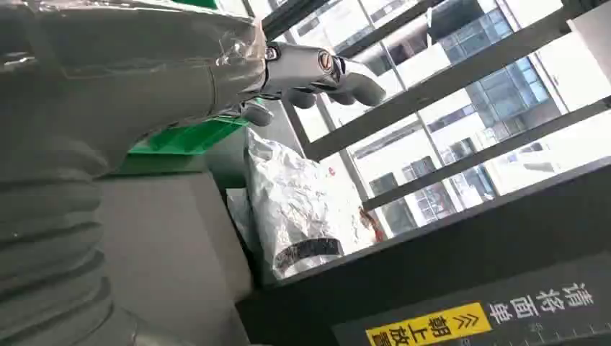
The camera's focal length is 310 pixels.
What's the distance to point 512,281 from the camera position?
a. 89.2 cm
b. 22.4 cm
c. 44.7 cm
b.
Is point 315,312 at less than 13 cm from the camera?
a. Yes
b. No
b.
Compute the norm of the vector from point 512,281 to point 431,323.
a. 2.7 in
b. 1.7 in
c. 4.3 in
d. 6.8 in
a.
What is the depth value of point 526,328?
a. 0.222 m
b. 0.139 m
a.
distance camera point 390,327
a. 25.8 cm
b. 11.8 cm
a.
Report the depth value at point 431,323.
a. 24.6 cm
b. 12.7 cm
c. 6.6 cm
a.
